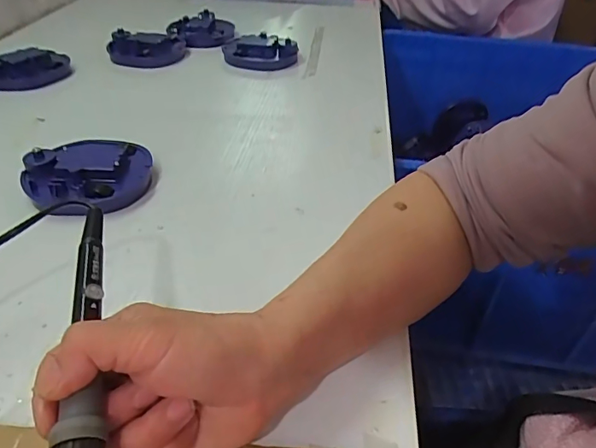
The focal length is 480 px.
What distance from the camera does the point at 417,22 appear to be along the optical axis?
1138 mm

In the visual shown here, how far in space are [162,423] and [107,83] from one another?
60.0 centimetres

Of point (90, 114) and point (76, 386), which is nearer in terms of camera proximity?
point (76, 386)

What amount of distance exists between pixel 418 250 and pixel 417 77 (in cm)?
74.4

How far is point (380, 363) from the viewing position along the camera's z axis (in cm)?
30.0

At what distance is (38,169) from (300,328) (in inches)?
12.45

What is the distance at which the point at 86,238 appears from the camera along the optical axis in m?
0.269

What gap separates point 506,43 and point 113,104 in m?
0.850

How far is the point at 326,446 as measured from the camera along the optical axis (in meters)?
0.260

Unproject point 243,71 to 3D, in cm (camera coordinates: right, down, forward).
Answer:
(-7.8, -21.8, 68.4)

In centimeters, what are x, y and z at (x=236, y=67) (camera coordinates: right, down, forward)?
(-9.0, -22.7, 69.1)

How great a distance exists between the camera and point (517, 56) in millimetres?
1066

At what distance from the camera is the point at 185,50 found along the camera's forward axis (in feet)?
2.509

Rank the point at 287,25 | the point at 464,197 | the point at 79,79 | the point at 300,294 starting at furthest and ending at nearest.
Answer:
the point at 287,25 > the point at 79,79 > the point at 464,197 > the point at 300,294

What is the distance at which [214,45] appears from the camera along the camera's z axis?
78.3 centimetres

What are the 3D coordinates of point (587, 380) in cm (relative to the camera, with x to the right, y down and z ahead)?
(43.5, 23.4, 71.8)

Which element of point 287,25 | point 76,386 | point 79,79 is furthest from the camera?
point 287,25

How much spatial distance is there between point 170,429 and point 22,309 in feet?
0.587

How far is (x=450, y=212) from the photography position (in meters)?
0.330

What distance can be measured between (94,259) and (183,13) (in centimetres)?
75.5

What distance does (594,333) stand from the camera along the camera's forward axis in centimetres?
69.6

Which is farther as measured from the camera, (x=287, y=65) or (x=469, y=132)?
(x=469, y=132)

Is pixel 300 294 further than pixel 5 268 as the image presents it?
No
